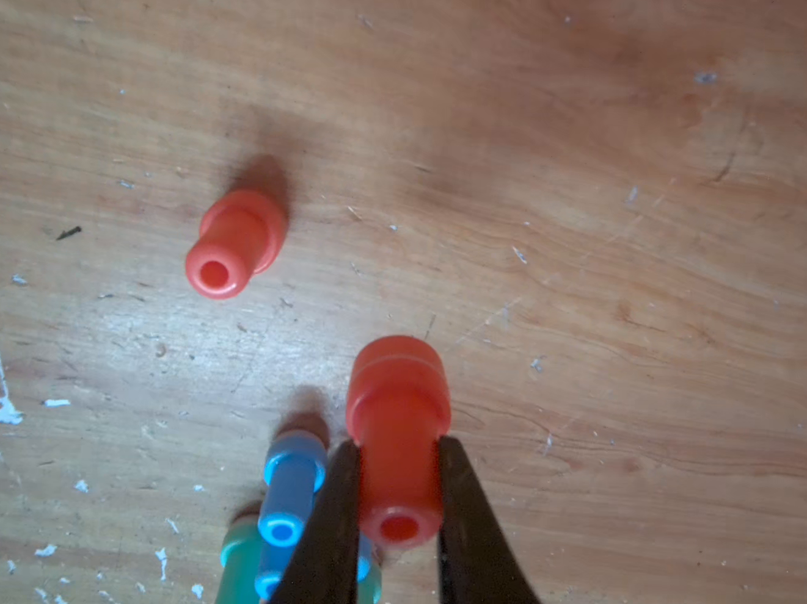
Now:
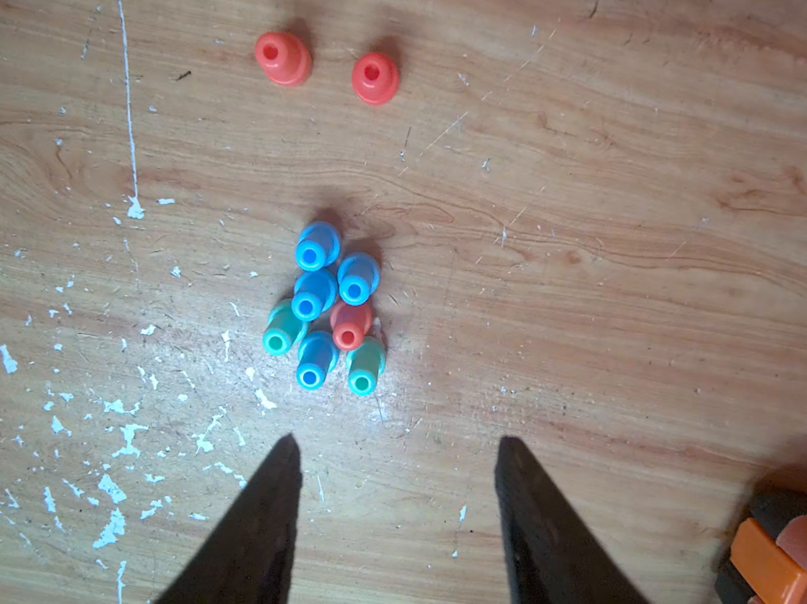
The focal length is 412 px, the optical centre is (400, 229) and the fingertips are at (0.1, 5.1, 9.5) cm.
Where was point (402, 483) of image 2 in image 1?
out of view
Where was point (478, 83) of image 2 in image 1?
[541, 261]
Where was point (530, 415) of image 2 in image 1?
out of view
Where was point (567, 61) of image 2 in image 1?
[671, 237]
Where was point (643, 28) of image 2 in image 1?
[786, 199]
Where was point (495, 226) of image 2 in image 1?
[539, 432]
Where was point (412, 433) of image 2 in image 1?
out of view
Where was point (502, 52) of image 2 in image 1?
[582, 220]
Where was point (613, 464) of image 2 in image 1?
out of view
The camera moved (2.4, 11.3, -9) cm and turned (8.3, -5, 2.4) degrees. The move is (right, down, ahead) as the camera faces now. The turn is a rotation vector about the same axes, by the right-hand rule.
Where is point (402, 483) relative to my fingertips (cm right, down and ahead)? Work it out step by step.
Match in image 1: out of view, so can't triangulate
Depth by eye ≈ 29.5 cm
Right of the camera ≈ 0.1 cm
Down from the camera ≈ 17.0 cm
From the fingertips = (right, down, depth) − fingertips = (0.1, 17.0, 29.5) − (0.1, 5.1, 9.5) = (0.0, 11.9, 20.0) cm
Between the fingers? no
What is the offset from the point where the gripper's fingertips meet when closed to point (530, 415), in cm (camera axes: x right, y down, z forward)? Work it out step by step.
Match in image 1: out of view, so can't triangulate
Depth by eye ≈ 28.5 cm
Right of the camera ≈ 9.0 cm
Down from the camera ≈ 12.0 cm
From the fingertips = (right, down, depth) − fingertips = (9.0, 12.0, 28.5) − (0.1, 5.1, 9.5) = (8.9, 6.9, 19.0) cm
Between the fingers? no
